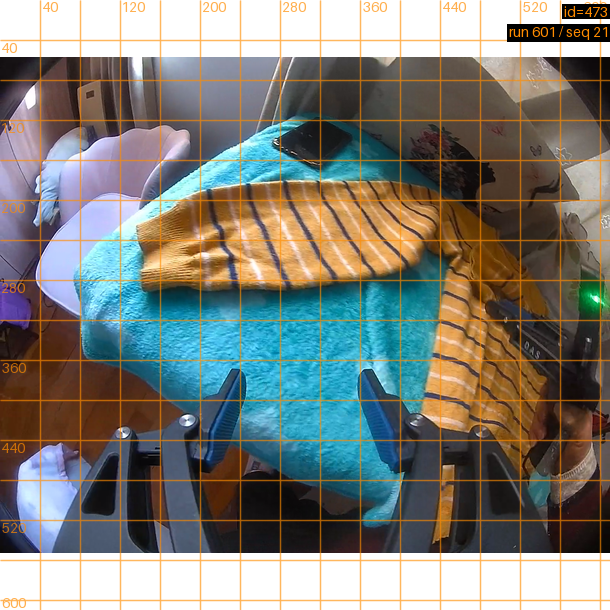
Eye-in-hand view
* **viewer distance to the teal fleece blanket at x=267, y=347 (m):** 0.172
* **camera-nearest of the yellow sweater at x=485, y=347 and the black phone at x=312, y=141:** yellow sweater
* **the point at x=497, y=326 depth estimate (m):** 0.248
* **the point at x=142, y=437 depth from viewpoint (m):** 0.063
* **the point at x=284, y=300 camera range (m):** 0.188
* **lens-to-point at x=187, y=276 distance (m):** 0.155
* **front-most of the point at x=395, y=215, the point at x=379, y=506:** point at x=379, y=506
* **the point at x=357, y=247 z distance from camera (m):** 0.217
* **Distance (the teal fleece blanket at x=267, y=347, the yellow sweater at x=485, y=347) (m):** 0.243
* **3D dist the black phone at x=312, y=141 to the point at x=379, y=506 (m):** 0.450
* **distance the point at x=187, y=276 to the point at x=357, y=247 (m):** 0.155
